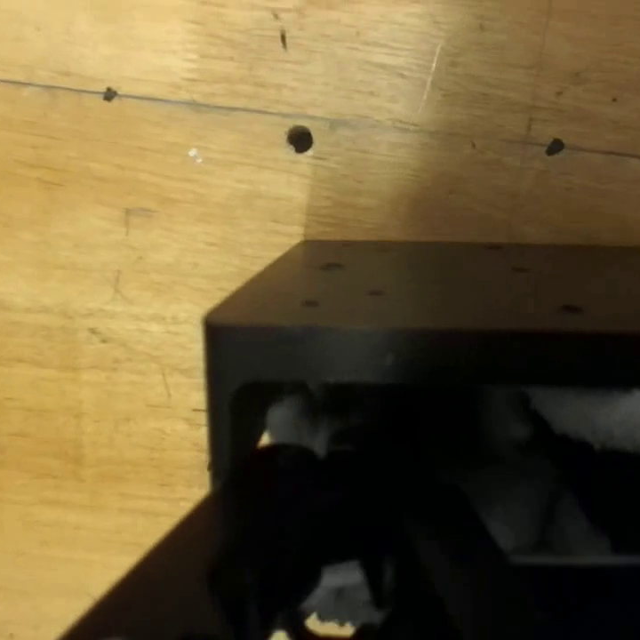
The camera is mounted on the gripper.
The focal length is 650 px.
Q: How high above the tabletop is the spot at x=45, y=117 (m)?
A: 0.000 m
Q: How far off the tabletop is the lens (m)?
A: 0.241 m
